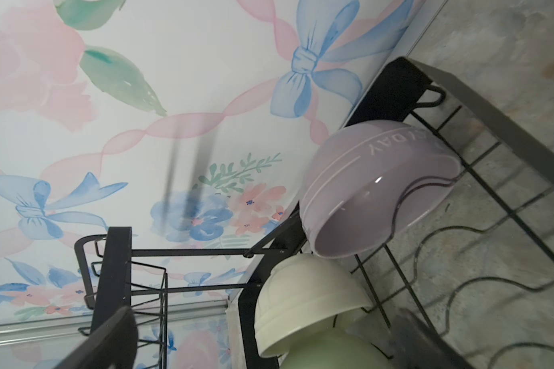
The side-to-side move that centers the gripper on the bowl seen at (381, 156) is 6.9 cm to the right.
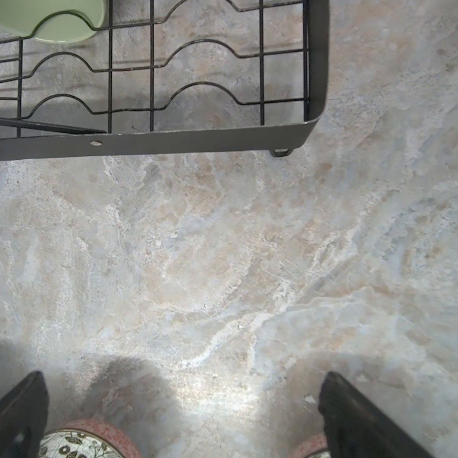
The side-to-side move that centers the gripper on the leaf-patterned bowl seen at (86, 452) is 7.2 cm to the left.
